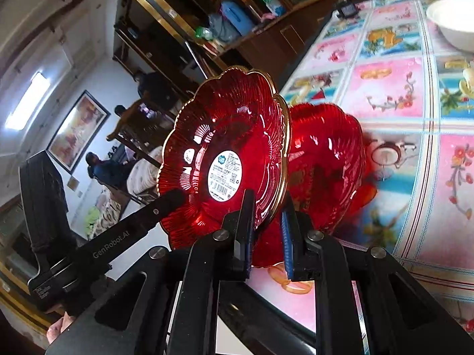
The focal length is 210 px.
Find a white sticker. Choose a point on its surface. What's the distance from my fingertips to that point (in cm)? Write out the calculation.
Where the fingertips would meet: at (266, 204), depth: about 12.9 cm
White sticker: at (226, 167), depth: about 17.7 cm
Forward = object depth - fingertip depth = 17.7 - 12.9 = 4.8 cm
Right of the fingertips: about -3.5 cm
Down from the fingertips: about -1.9 cm
Total distance = sqrt(forward^2 + right^2 + down^2) = sqrt(4.8^2 + (-3.5)^2 + (-1.9)^2) = 6.2 cm
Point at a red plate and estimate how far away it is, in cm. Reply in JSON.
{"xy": [226, 146], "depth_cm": 18.2}
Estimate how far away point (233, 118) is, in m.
0.180
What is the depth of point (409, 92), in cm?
20.7
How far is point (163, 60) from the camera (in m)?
3.169
